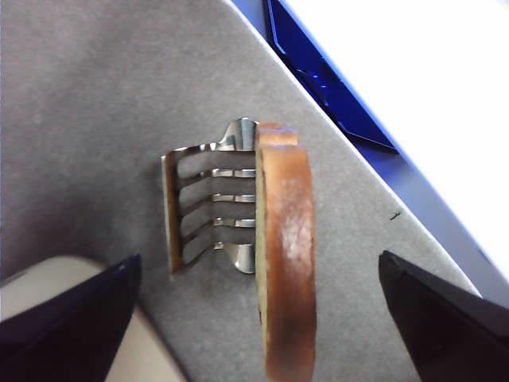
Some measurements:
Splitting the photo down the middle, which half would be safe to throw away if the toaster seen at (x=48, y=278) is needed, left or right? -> Right
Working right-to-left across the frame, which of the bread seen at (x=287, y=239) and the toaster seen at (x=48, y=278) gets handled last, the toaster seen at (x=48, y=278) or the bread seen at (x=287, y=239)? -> The toaster
